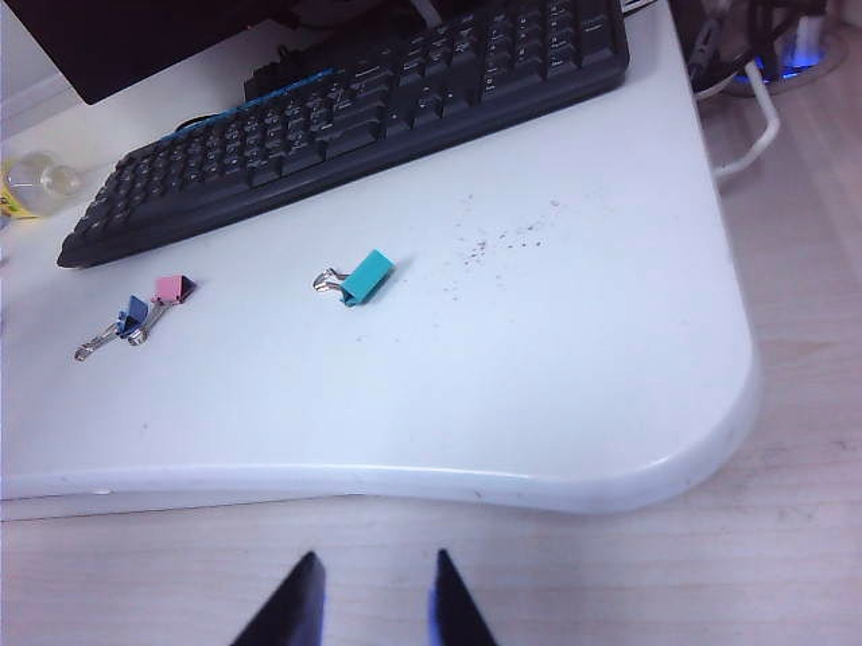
How far ahead along the tool axis is the blue clip at (129,319) from the TCP?
(A) 53.9 centimetres
(B) 24.6 centimetres
Answer:
B
Work out how far the gripper fingertips are from the teal clip at (357,285).
(A) 5.0 centimetres
(B) 9.8 centimetres
(C) 19.3 centimetres
Answer:
C
